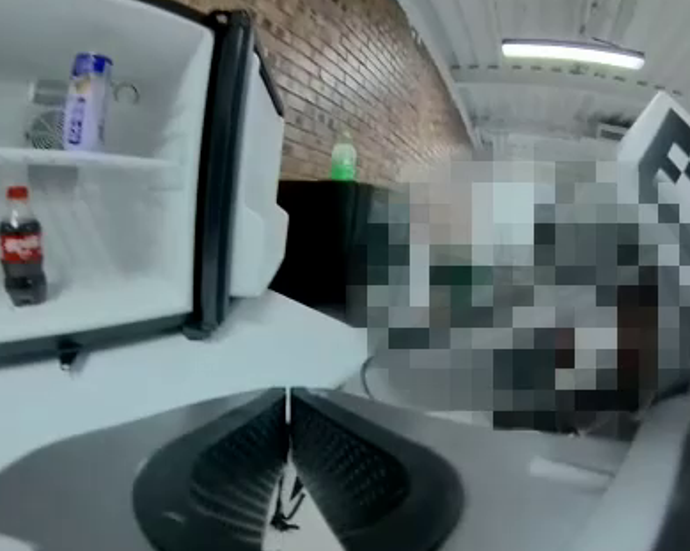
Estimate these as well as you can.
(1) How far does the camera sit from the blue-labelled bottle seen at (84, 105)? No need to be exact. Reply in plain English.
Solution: Roughly 19 centimeters from the viewpoint.
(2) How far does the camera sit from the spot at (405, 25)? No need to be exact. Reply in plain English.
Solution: Roughly 150 centimeters from the viewpoint.
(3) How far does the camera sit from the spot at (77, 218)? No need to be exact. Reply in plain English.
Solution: Roughly 32 centimeters from the viewpoint.
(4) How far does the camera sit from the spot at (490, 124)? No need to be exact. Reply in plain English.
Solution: Roughly 379 centimeters from the viewpoint.
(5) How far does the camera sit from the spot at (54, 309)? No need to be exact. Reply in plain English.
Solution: Roughly 23 centimeters from the viewpoint.
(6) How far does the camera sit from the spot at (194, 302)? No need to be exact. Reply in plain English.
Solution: Roughly 36 centimeters from the viewpoint.
